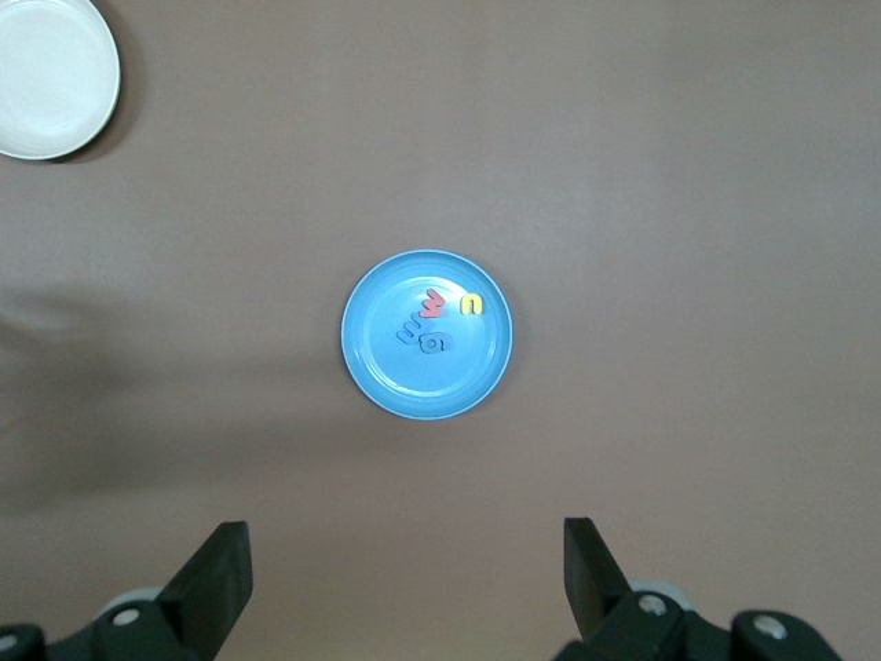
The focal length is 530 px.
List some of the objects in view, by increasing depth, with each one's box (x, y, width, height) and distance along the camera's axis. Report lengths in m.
- white plate: [0, 0, 120, 160]; 0.596 m
- yellow plastic letter: [460, 293, 23, 22]; 0.630 m
- blue plate: [341, 249, 171, 171]; 0.634 m
- blue plastic letter: [418, 332, 35, 22]; 0.635 m

